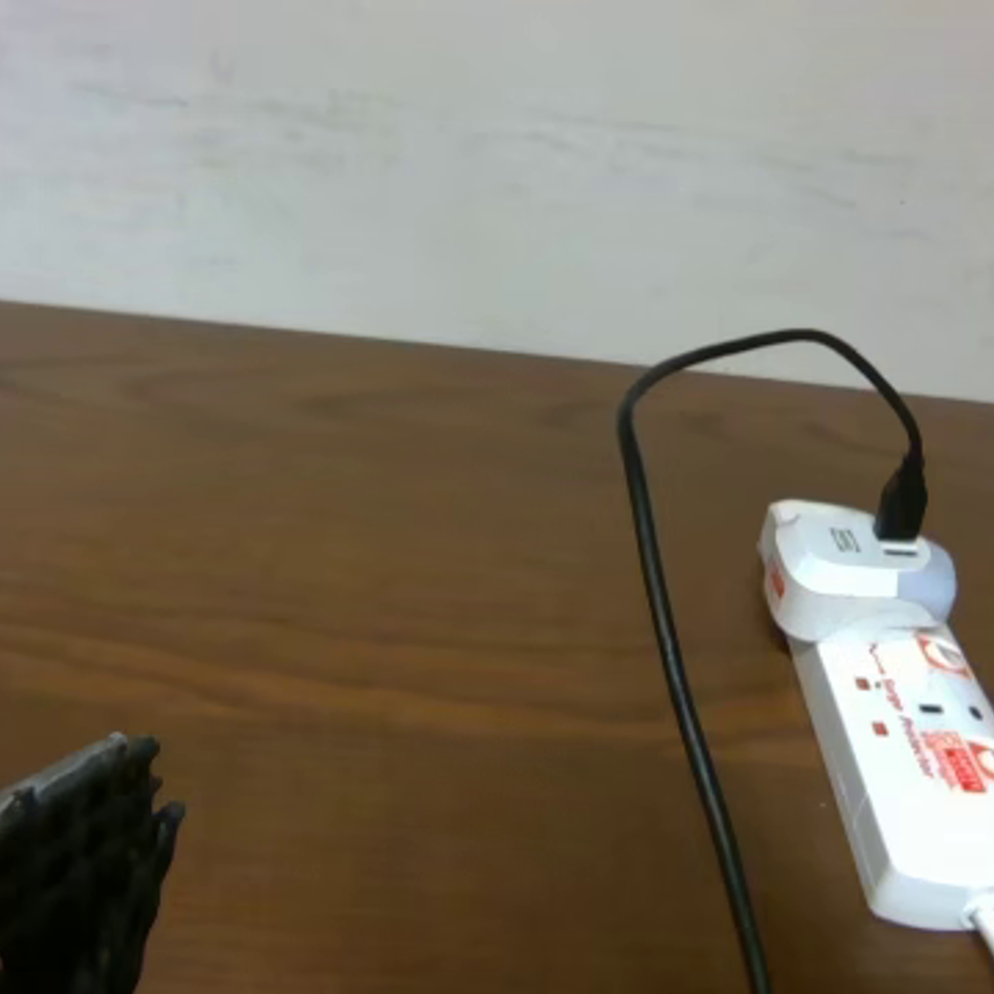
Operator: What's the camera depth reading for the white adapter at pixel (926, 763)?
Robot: 30.2 cm
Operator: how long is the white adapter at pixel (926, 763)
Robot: 15.8 cm
